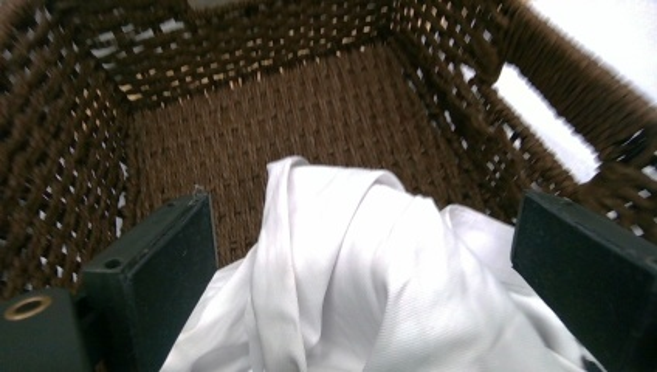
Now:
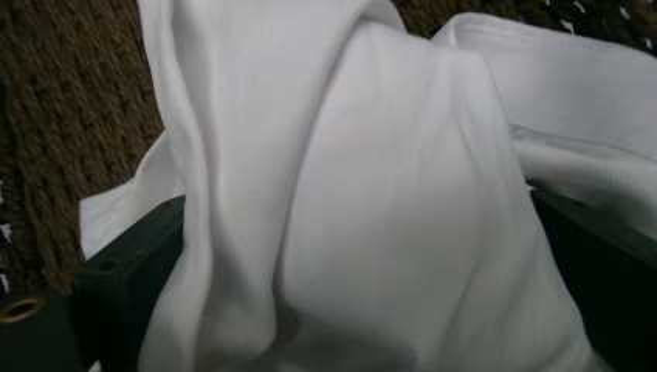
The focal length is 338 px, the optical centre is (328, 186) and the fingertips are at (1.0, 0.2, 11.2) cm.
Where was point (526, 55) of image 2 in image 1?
[488, 233]
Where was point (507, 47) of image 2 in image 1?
[478, 227]
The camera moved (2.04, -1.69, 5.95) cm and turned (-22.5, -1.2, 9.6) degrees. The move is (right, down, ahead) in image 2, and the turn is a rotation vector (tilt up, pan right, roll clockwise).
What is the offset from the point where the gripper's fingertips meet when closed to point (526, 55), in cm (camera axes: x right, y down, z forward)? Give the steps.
Match in image 1: (488, 233)
Lens distortion: small
With the camera's turn undone = (488, 233) rotated by (22.5, 1.2, -9.6) degrees = (498, 68)
Parallax in x = 498 - 526 = -28 px
Pixels from centre = 498 - 328 = 170 px
Depth = (focal length * move right - pixels from centre * move ahead) / parallax = (338 * 2.04 - 170 * 5.95) / (-28) = (689.52 - 1011.5) / (-28) = -321.98 / (-28) = 11.5 cm
Right of the camera = (x - centre x) * depth / focal length = (526 - 328) * 11.5 / 338 = 6.7 cm
Down from the camera = (y - centre y) * depth / focal length = (55 - 186) * 11.5 / 338 = -4.5 cm
From the fingertips = (right, down, depth) - fingertips = (6.7, -4.5, 11.5) - (1.0, 0.2, 11.2) = (5.7, -4.7, 0.3) cm
Between the fingers? no
